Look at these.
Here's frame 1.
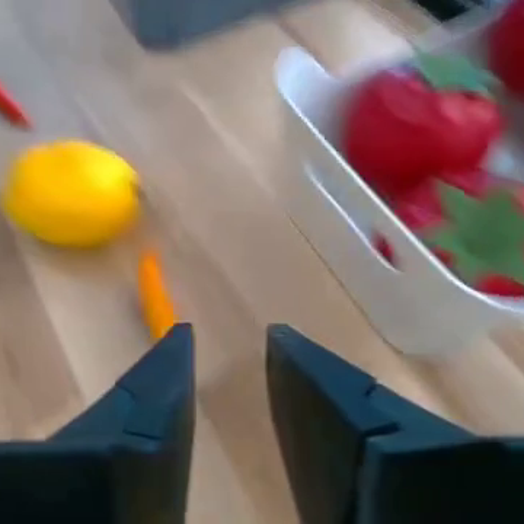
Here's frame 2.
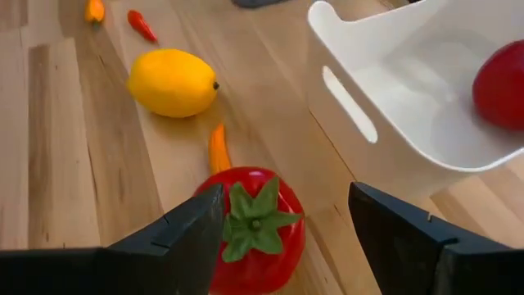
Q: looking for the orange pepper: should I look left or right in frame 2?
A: left
